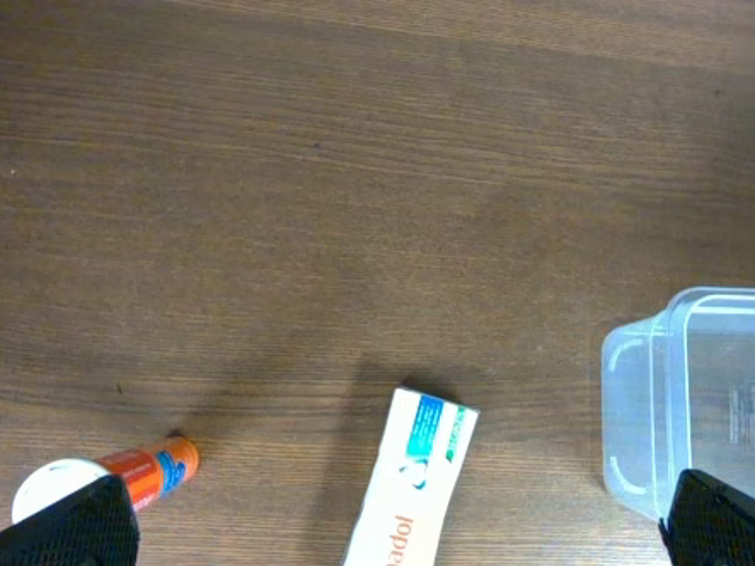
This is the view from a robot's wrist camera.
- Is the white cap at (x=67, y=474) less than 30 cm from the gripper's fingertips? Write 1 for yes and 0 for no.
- 1
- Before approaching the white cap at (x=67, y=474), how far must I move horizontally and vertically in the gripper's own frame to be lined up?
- 11.8 cm left, then 6.5 cm down
